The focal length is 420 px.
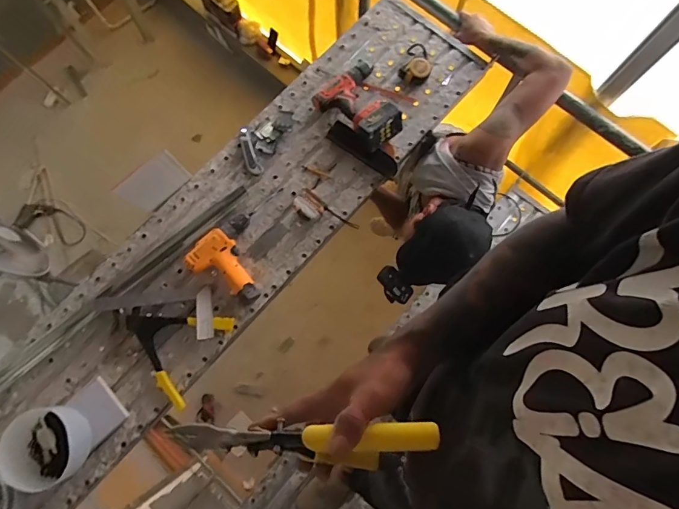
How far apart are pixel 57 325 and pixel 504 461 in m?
1.079

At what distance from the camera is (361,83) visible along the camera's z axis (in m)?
1.176

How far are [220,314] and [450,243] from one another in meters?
0.573

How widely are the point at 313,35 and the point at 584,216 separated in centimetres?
255.6

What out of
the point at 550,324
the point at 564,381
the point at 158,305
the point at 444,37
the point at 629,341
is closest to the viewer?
the point at 629,341

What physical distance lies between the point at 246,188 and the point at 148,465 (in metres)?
1.581

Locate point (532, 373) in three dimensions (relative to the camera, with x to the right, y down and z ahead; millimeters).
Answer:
(137, 84, 300)

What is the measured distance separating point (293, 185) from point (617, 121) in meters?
1.030

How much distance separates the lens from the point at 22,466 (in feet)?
2.890

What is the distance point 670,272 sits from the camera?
23.1 centimetres

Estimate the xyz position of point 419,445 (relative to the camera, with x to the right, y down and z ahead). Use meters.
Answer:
(0.066, 0.157, 0.347)

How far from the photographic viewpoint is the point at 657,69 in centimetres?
118.2

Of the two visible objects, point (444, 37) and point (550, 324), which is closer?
point (550, 324)

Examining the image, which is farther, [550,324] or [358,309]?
[358,309]

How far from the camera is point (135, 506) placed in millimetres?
1651

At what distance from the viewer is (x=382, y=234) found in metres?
2.646

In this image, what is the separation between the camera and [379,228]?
8.611 ft

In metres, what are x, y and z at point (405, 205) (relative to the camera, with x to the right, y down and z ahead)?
(0.218, -0.161, 1.389)

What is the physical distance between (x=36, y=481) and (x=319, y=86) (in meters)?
1.168

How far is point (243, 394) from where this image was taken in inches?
104.11

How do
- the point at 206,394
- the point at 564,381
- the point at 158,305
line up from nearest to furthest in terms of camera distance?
the point at 564,381 → the point at 158,305 → the point at 206,394

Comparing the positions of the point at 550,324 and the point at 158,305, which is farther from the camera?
the point at 158,305

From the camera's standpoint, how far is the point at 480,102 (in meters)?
1.879
